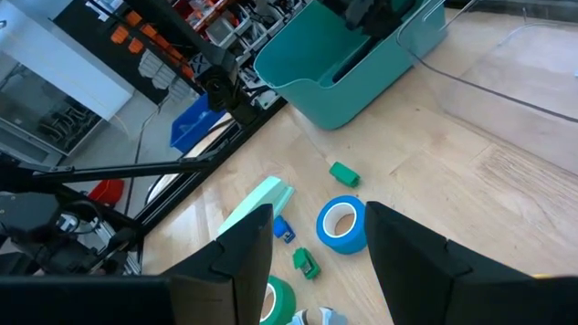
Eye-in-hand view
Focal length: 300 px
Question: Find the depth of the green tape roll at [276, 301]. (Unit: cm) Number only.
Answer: 32.0

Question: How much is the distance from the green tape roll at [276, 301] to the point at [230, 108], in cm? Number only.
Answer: 38.2

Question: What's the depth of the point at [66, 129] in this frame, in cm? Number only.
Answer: 471.8

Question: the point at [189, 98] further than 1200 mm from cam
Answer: Yes

